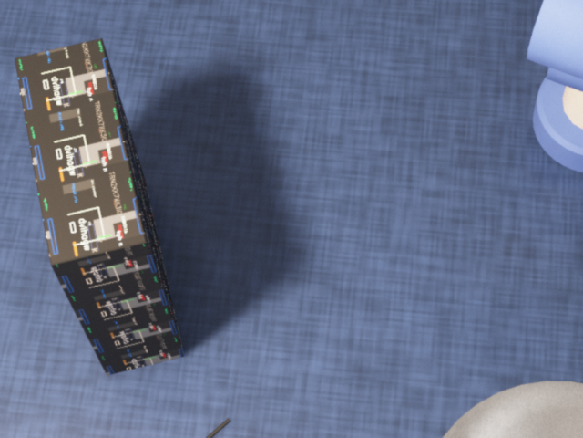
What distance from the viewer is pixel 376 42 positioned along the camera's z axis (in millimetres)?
1131

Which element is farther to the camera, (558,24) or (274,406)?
(274,406)

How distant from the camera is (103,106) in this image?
86.3cm

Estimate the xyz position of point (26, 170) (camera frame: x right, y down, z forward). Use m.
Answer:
(-0.229, -0.042, 1.087)

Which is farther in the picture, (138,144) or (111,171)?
(138,144)

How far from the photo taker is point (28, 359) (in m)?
1.007

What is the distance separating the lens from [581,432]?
953 mm

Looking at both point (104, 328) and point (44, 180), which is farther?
point (104, 328)

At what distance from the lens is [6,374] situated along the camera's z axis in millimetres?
1003

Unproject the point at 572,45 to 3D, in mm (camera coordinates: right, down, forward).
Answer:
(174, -107, 777)

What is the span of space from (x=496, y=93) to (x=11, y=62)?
436 mm

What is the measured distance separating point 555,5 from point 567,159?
29.8 centimetres

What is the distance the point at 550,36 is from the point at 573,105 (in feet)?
0.852

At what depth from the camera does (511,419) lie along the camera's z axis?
37.64 inches

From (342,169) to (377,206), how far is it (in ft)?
0.154

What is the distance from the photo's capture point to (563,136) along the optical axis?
1.039m

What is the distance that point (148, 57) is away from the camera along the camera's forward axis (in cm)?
113.4

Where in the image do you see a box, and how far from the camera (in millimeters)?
[97,206], 828 millimeters
